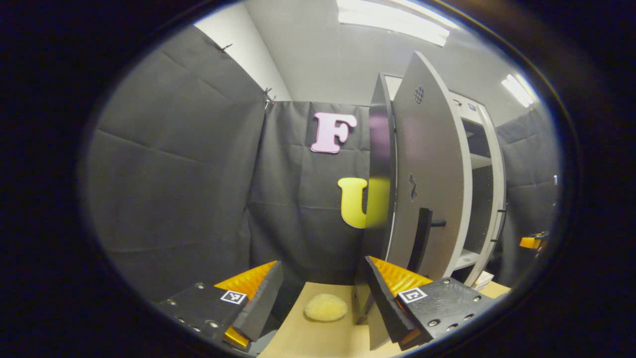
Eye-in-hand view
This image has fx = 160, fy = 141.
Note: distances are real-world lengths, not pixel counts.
| Distance (point (309, 93), point (299, 92)) | 17.0 cm. |
| depth to point (309, 93) | 242.2 cm. |
| point (299, 92) observed depth | 241.3 cm. |
| dist point (428, 148) to point (385, 203) | 22.7 cm. |
| depth of point (428, 148) | 24.2 cm. |
| additional distance point (236, 162) beyond point (385, 203) | 35.4 cm. |
| more remote of point (416, 132) and point (313, 232) | Point (313, 232). |
| 3D distance between point (416, 132) and point (313, 232) | 78.8 cm. |
